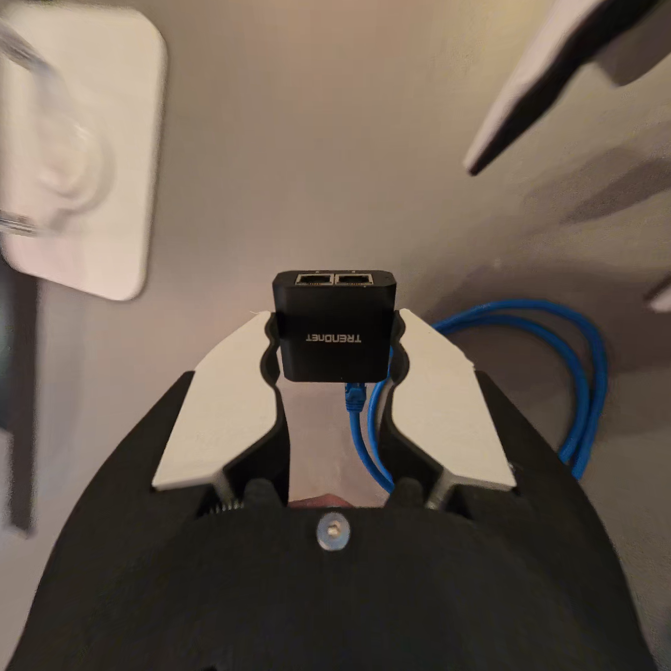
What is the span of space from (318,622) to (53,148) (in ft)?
1.253

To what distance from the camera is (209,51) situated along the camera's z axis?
8.36 inches

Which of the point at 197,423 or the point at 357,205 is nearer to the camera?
the point at 197,423

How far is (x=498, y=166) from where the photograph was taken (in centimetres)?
17.8

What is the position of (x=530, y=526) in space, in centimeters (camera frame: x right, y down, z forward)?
(3.7, 3.6, 5.3)

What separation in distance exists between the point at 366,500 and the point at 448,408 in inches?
7.55

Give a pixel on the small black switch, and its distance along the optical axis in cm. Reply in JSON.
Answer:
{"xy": [333, 326], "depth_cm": 12.4}

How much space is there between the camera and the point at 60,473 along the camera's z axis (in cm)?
32.2

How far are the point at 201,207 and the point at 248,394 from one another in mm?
212

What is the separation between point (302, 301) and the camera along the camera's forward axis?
0.391 ft

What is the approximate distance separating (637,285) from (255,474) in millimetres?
233

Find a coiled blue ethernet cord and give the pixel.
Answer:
(582, 389)

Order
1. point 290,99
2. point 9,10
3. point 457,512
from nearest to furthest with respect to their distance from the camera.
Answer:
point 457,512
point 290,99
point 9,10

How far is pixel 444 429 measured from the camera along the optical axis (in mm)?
71

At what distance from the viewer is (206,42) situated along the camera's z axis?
21.2cm

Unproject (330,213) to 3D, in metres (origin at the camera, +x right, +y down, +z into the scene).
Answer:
(-0.003, -0.090, 0.208)

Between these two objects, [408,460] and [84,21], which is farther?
[84,21]

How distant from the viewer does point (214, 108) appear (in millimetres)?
218

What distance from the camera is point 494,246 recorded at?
7.28 inches
